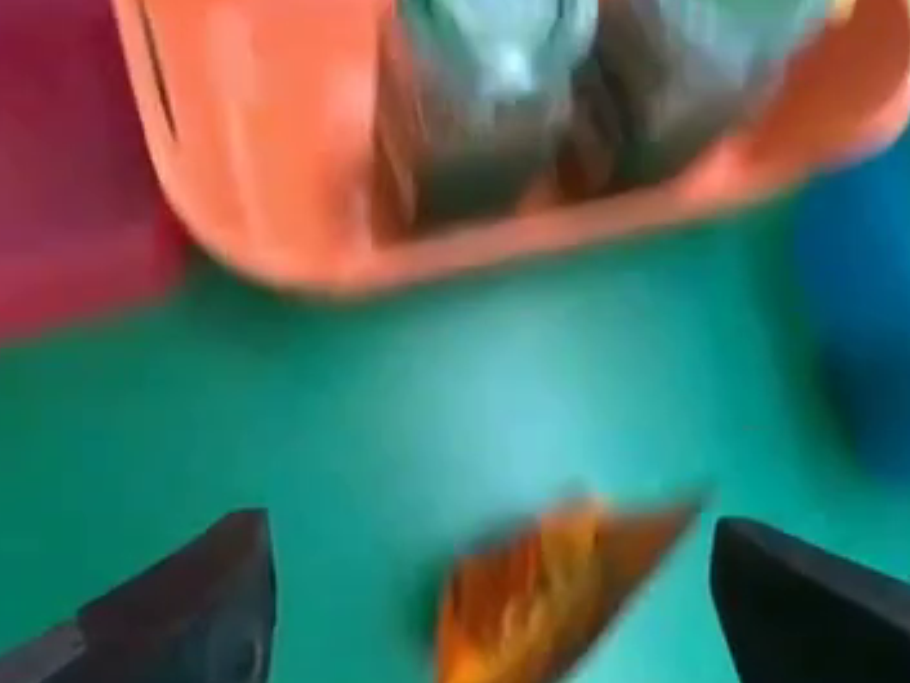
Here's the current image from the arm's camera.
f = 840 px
**Would turning the camera left reduce the error in centring the orange tray at <248, 11>?**
yes

**To put the orange tray at <248, 11> at the image centre by sliding the object itself, should it move left or right?**
right

